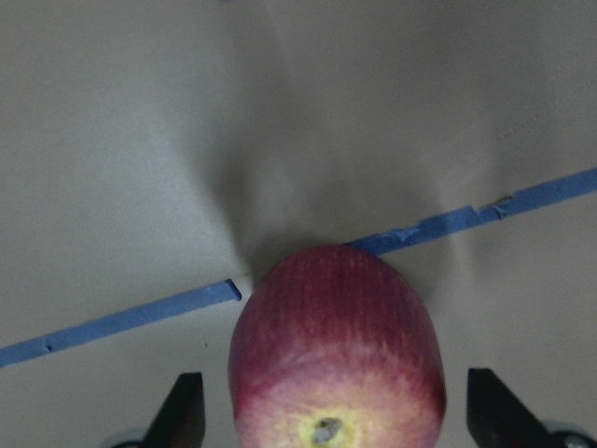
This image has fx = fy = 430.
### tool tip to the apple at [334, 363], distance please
The gap is 4.8 centimetres.

